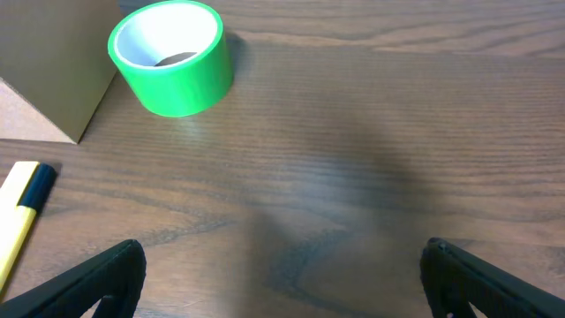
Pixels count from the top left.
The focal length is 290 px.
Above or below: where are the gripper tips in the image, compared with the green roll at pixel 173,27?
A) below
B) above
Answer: A)
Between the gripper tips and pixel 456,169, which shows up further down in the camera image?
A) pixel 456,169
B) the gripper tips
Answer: B)
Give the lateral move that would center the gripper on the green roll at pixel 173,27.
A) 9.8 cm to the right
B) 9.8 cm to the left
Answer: B)
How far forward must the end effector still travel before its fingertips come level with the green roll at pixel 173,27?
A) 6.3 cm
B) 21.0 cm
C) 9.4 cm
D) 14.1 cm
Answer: B)
